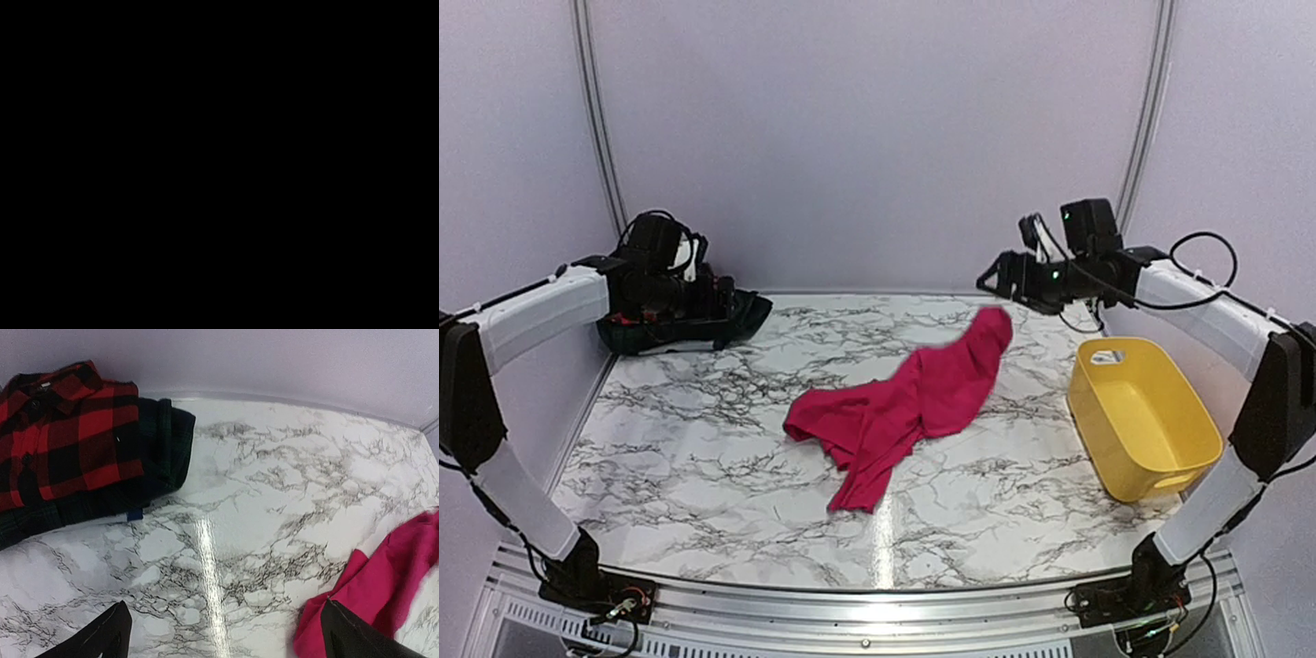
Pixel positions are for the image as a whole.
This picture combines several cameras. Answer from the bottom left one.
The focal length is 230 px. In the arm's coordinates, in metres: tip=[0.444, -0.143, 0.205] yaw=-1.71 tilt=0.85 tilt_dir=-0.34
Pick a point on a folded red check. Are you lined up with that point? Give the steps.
Folded red check: pixel (69, 432)
Spot straight below the gripper: (191, 600)
Gap right in the image ≈ -0.145 m
Gap up in the image ≈ 0.154 m
Image right, in the arm's axes = (cos(yaw), sin(yaw)) = (cos(-1.71), sin(-1.71)) = (-0.139, -0.990)
Image up, in the arm's axes = (-sin(yaw), cos(yaw)) = (0.990, -0.139)
Move = gap right × image right + gap up × image up = -0.145 × (-0.139, -0.990) + 0.154 × (0.990, -0.139) = (0.173, 0.122) m
Target = tip + move = (0.444, -0.143) + (0.173, 0.122) = (0.617, -0.021) m
Distance to move = √(0.173² + 0.122²) = 0.212 m
Lined up (within 0.02 m)? 0.212 ≥ 0.02, so no
